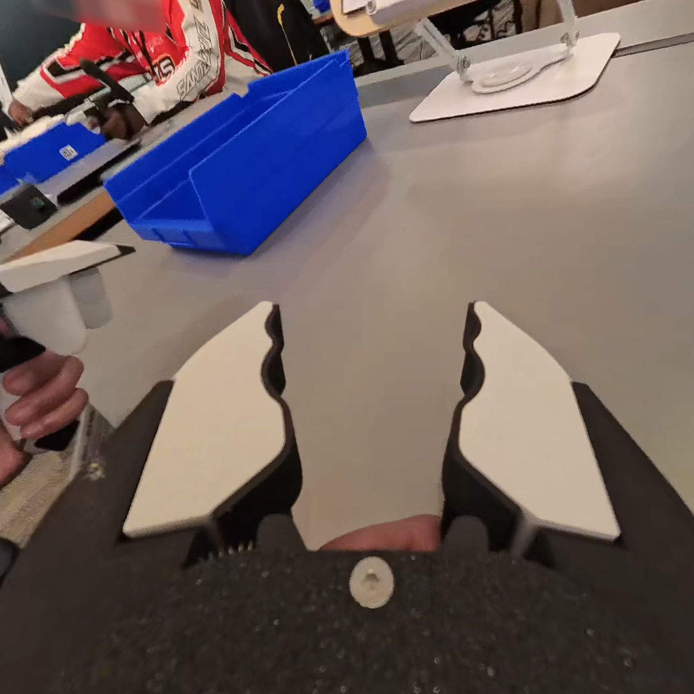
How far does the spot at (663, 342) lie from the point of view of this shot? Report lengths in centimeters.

16.8 centimeters

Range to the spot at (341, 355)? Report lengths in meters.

0.256 meters

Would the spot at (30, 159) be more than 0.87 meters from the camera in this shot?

yes

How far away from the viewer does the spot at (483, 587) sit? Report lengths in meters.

0.049 meters

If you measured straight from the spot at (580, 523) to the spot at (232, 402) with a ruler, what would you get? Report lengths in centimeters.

7.2 centimeters

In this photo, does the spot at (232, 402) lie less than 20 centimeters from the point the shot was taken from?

yes

